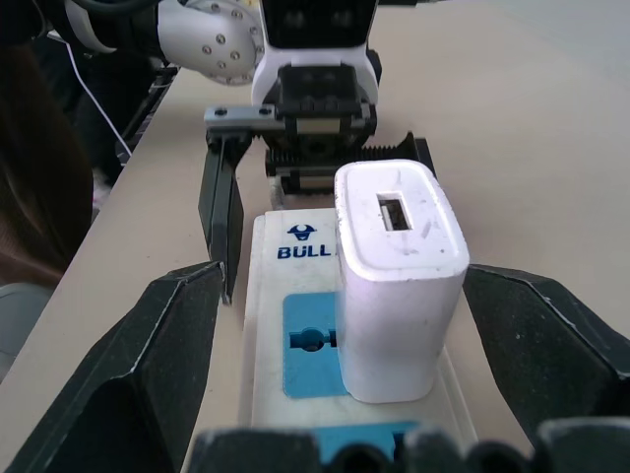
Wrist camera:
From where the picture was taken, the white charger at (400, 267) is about 0.077 metres away.
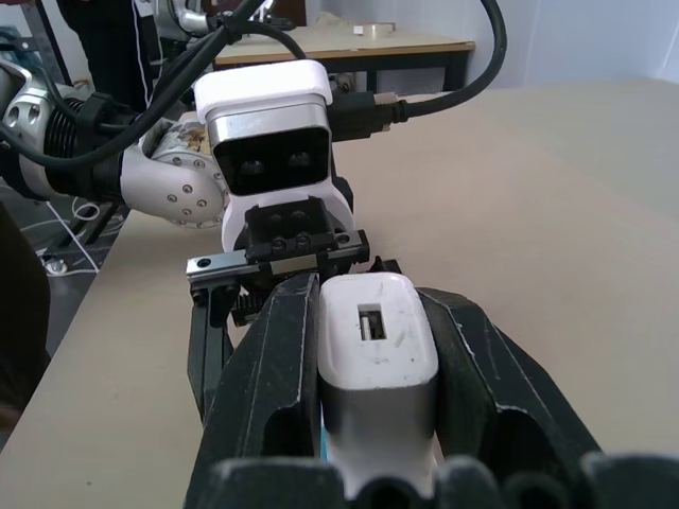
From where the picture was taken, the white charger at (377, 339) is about 0.080 metres away.
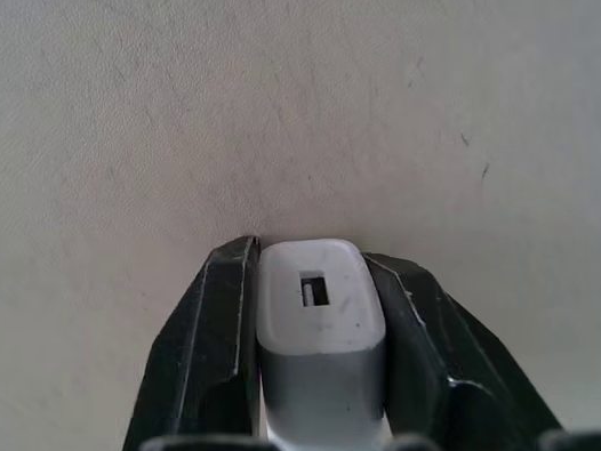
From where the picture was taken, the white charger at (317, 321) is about 0.079 metres away.
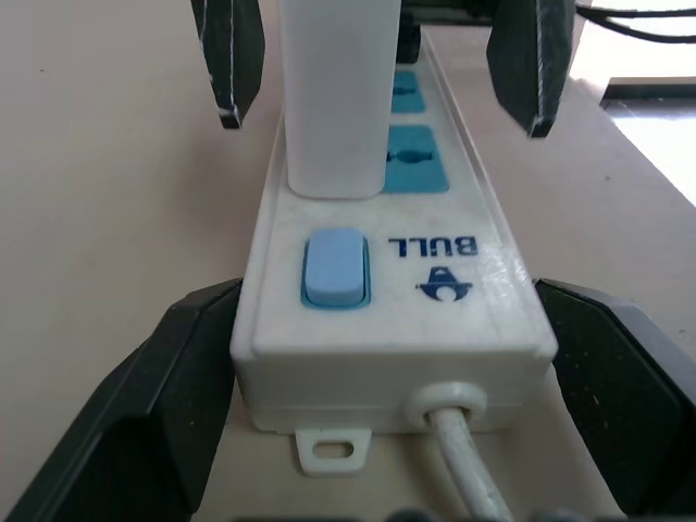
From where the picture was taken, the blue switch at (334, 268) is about 0.085 metres away.
